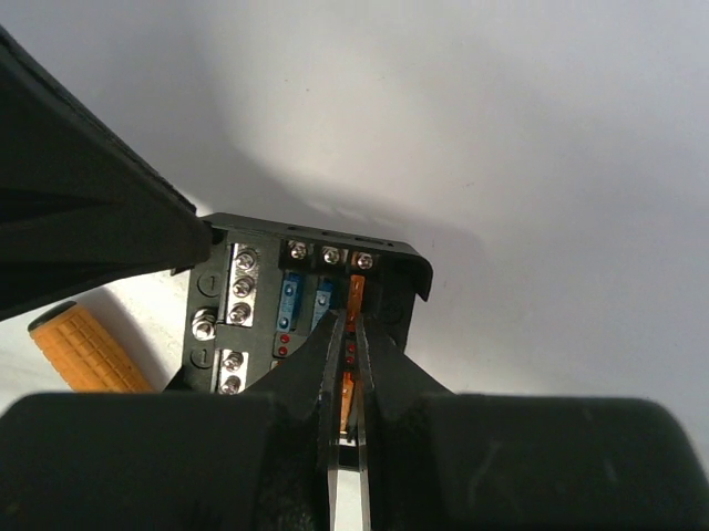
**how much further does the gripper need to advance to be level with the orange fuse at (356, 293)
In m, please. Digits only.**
0.013

